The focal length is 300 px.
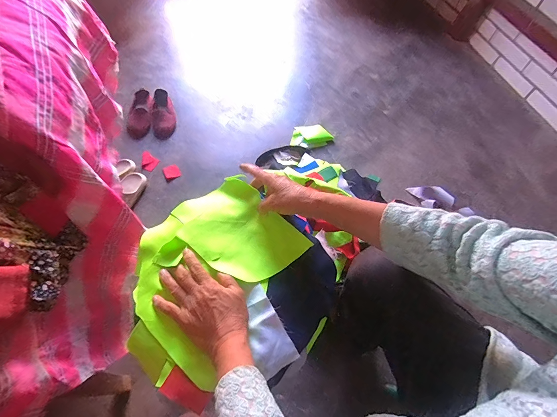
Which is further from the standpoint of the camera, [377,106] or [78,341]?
[377,106]

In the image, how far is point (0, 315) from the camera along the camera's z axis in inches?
13.99

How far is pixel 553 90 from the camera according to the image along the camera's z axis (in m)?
1.366

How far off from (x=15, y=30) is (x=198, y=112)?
0.820m

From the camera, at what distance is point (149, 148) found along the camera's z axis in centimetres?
119.1

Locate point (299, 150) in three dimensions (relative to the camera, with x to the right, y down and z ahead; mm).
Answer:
(81, -229, 1189)

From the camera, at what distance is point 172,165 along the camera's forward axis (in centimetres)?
114.9

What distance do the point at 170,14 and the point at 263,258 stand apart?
2.116 m

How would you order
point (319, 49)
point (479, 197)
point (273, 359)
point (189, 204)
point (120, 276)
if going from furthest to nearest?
point (319, 49) → point (479, 197) → point (120, 276) → point (189, 204) → point (273, 359)

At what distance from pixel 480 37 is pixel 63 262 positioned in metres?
2.259

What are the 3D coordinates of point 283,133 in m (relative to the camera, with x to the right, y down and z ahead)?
(0.022, -0.325, 1.306)

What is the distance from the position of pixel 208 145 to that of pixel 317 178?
1.684 ft

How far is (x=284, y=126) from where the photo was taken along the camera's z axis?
4.352ft

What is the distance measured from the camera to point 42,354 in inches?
19.07

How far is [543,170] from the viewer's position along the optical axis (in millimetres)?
1227

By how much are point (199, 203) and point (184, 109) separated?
0.941 meters

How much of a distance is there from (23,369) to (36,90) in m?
0.445

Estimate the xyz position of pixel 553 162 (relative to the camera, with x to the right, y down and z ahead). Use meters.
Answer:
(1.142, -0.193, 1.260)

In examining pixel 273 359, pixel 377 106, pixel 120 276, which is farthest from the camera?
pixel 377 106

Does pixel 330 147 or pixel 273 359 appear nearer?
pixel 273 359

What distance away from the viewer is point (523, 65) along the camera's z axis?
1519 millimetres

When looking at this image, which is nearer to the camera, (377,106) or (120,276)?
(120,276)

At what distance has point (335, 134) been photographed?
1288mm
